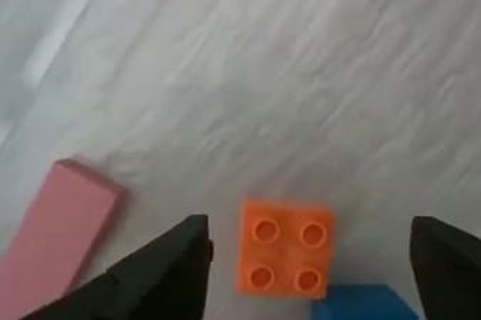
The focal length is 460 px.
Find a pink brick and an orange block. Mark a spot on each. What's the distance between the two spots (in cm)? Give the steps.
Pink brick: at (74, 205), depth ≈ 15.8 cm
Orange block: at (286, 229), depth ≈ 15.8 cm
Difference in the image plane ≈ 7.3 cm
Depth difference = 15.8 - 15.8 = 0.0 cm
Total distance = √(difference in the image plane² + depth difference²) = √(7.3² + 0.0²) = 7.3 cm
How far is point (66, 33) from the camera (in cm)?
16.8
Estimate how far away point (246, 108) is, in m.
0.176
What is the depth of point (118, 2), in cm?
16.9
